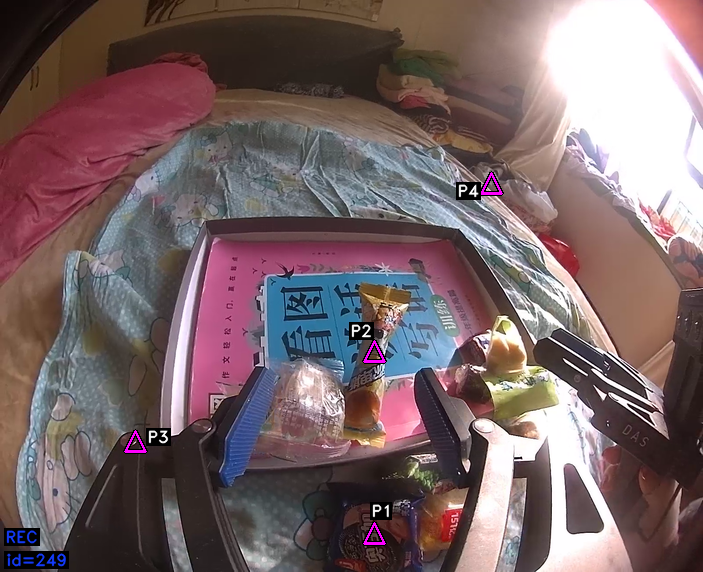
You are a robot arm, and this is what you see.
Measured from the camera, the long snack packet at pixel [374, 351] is 17.2 centimeters away.
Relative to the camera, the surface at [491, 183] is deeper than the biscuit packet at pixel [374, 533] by 111.8 centimeters.
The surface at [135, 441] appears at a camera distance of 6.1 centimeters.
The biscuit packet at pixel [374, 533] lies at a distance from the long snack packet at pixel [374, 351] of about 11.5 centimeters.
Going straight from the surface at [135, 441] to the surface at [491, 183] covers 160.7 centimeters.
